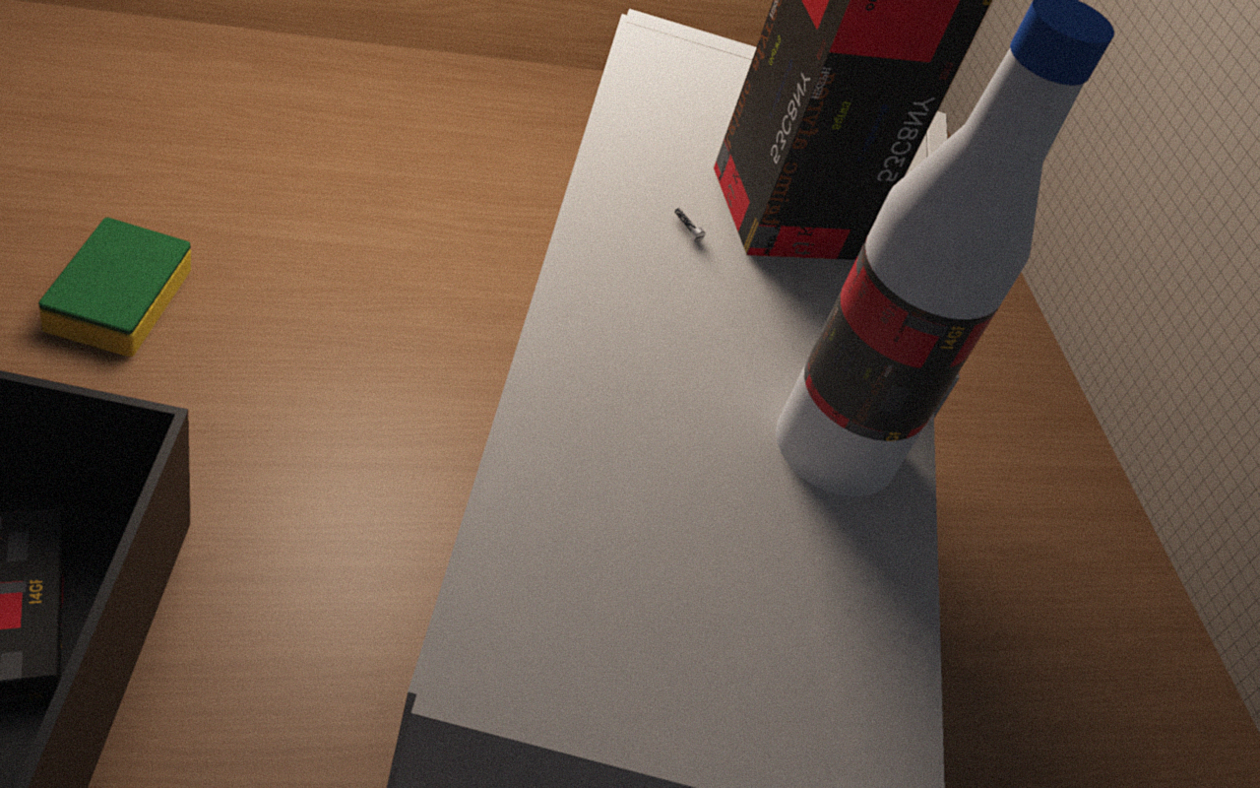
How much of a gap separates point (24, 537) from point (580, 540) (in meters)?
0.46

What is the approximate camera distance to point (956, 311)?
1.614 feet

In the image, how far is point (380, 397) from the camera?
3.225ft

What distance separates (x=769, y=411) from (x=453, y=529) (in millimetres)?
381

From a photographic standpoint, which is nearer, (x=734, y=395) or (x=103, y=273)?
(x=734, y=395)

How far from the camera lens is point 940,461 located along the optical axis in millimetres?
1085

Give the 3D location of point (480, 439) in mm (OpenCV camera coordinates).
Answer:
(-116, 35, 978)

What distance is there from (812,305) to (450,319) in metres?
0.47

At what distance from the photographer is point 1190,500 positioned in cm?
105.0

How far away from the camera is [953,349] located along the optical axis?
509 millimetres

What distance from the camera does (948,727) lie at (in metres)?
0.90

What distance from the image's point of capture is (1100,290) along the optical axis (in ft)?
3.86

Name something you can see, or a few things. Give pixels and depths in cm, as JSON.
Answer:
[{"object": "bolt", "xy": [694, 230], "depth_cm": 67.0}, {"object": "sponge", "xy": [115, 287], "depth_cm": 95.3}]

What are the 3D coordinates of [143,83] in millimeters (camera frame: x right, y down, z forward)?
(-451, -288, 1170)

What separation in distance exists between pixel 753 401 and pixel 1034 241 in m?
0.78

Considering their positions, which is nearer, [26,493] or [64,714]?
[64,714]

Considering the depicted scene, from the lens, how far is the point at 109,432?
794 mm
